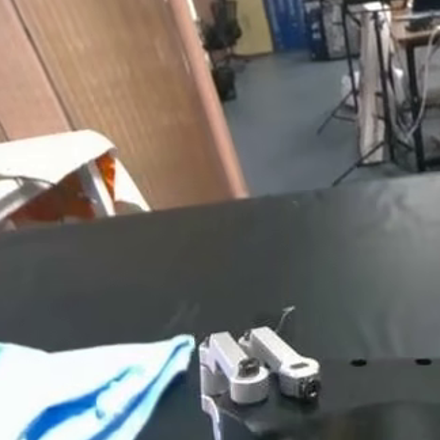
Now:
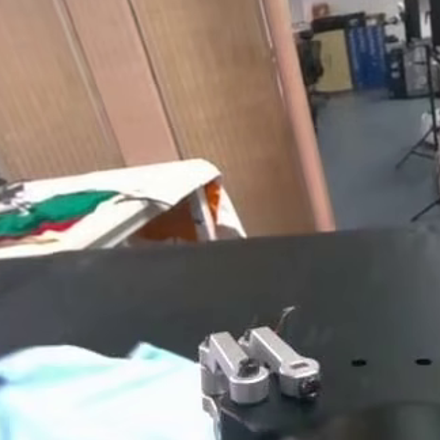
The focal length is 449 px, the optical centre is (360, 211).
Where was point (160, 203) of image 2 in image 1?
[39, 181]
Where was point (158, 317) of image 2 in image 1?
[16, 306]
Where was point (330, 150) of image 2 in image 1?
[249, 116]
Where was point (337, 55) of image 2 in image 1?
[255, 15]
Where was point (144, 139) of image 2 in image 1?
[29, 110]
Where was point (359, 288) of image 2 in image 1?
[235, 259]
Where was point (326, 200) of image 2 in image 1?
[237, 168]
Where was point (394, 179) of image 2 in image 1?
[315, 144]
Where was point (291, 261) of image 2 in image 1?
[170, 236]
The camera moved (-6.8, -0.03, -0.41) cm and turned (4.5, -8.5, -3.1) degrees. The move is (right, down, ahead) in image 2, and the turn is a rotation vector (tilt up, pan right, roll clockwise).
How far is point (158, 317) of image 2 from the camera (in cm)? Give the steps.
Same point in image 1: (16, 306)
Lens distortion: too large to triangulate
Depth ≈ 54.1 cm
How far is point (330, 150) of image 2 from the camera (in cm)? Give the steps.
Same point in image 1: (249, 116)
Lens distortion: small
Without the rotation = (249, 116) rotated by (-4.5, 8.5, 3.1) degrees = (323, 150)
Shift in x = 323 − 330 = -7 px, too small to triangulate
Depth ≈ 426.8 cm
